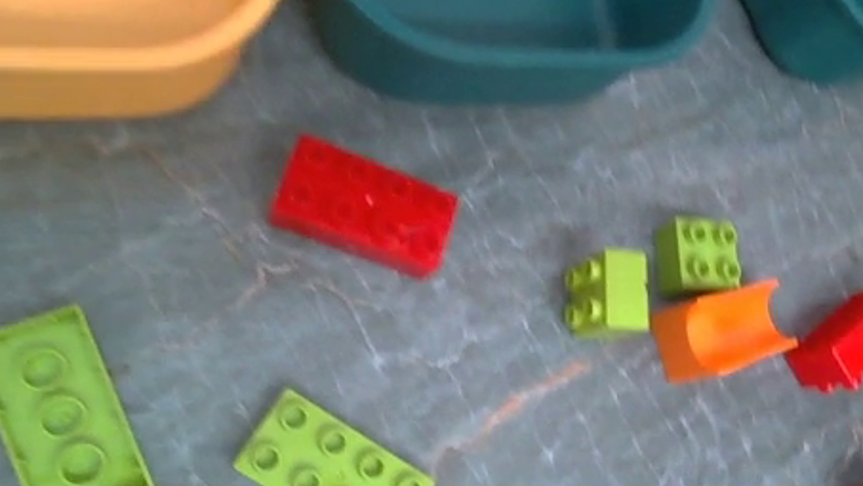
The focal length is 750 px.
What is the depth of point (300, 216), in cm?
26.5
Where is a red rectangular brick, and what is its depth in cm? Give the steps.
Position in the image: (364, 202)
Opposite edges: (282, 177), (449, 238)
Size in pixels = sqrt((449 - 282)**2 + (238 - 177)**2) = 178 px
Physical size ~ 6.4 cm
Distance from the camera = focal length * physical size / size in pixels = 750 * 6.4 / 178 = 27.0 cm
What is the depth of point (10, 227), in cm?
24.4
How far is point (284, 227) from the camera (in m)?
0.277
